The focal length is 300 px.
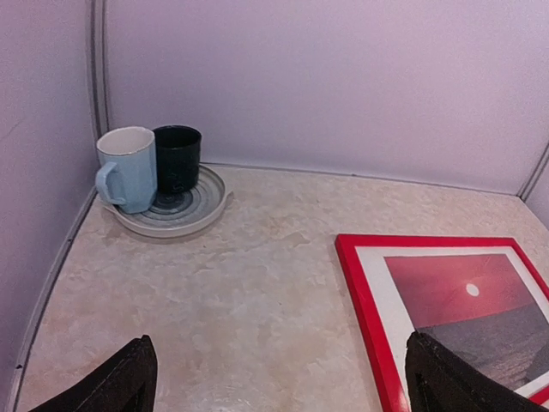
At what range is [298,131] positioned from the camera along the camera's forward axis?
1.928ft

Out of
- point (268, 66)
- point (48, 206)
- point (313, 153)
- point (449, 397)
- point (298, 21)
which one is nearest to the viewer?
point (449, 397)

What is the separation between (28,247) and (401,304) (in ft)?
1.649

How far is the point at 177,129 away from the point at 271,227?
0.745 ft

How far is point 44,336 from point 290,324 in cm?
29.3

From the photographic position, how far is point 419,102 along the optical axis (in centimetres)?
56.7

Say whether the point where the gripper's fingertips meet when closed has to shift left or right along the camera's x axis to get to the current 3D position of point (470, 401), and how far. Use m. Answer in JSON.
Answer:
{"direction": "right", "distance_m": 0.046}

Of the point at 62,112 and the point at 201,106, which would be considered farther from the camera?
the point at 201,106

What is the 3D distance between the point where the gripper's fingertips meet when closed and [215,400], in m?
0.216

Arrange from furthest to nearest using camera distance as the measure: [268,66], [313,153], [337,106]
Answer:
1. [313,153]
2. [337,106]
3. [268,66]

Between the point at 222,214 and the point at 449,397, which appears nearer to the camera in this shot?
the point at 449,397

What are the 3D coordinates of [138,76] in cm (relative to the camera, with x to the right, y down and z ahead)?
(-24.8, -23.6, 47.9)

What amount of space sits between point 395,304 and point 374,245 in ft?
0.361

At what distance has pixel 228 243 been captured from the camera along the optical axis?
0.425 metres

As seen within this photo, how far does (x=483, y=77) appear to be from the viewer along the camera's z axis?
1.750 ft

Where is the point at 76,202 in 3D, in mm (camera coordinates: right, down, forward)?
(-341, -8, 445)

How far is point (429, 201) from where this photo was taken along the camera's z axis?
0.609m

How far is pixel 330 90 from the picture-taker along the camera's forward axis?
1.772 ft

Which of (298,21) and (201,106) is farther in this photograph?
(201,106)

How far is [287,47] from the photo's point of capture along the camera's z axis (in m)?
0.483

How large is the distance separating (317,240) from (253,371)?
22.9 centimetres

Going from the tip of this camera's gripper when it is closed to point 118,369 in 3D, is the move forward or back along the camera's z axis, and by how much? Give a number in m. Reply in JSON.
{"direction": "back", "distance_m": 0.024}

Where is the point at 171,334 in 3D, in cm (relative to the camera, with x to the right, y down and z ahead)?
(-11.3, 14.0, 30.0)

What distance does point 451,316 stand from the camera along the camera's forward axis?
36.0 cm

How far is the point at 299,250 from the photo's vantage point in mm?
437

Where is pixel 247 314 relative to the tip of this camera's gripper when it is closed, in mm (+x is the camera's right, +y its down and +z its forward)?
(-34, 75, 244)

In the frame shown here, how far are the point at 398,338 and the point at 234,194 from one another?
0.343m
